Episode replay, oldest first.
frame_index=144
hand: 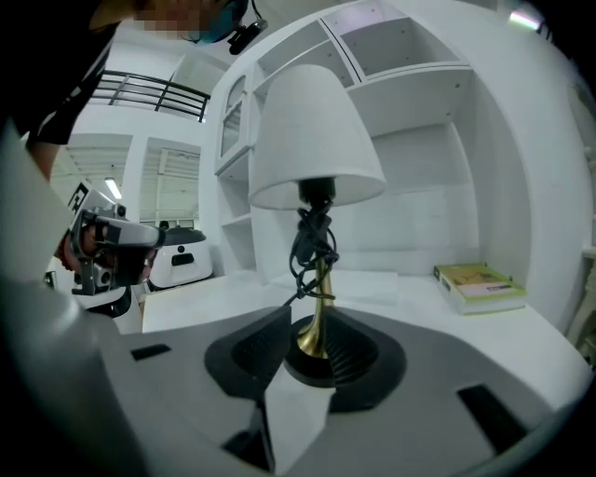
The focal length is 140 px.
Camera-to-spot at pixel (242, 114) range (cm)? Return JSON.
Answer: {"answer_cm": 45.8}
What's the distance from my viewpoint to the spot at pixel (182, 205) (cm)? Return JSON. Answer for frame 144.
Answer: {"answer_cm": 377.1}
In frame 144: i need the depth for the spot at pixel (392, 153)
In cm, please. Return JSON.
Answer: {"answer_cm": 39.7}
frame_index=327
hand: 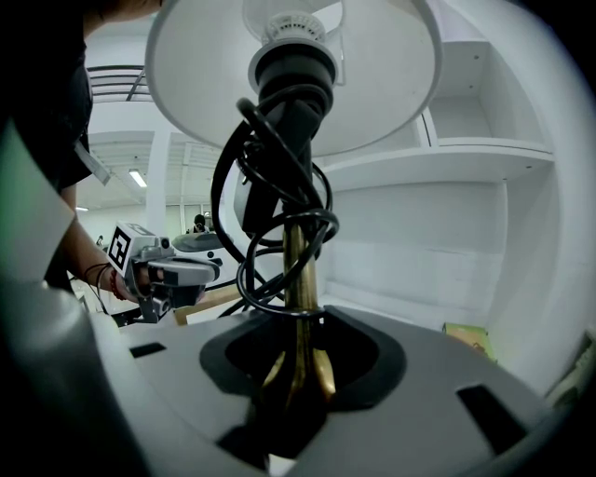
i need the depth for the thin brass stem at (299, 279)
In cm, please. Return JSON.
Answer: {"answer_cm": 9.2}
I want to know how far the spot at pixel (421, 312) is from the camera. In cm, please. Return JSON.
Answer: {"answer_cm": 37.1}
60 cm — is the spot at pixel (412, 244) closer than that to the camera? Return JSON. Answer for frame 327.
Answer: {"answer": true}
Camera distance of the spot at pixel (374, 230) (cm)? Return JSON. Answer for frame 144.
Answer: {"answer_cm": 46.0}
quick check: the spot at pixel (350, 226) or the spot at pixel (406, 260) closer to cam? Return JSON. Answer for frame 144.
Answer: {"answer": "spot at pixel (406, 260)"}
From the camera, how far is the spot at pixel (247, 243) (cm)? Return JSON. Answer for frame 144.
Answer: {"answer_cm": 71.0}
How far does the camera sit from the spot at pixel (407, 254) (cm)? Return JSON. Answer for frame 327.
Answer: {"answer_cm": 42.2}
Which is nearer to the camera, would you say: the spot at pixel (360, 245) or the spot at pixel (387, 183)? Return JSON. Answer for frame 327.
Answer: {"answer": "spot at pixel (387, 183)"}
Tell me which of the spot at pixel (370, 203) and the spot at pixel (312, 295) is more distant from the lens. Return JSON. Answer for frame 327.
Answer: {"answer": "spot at pixel (370, 203)"}
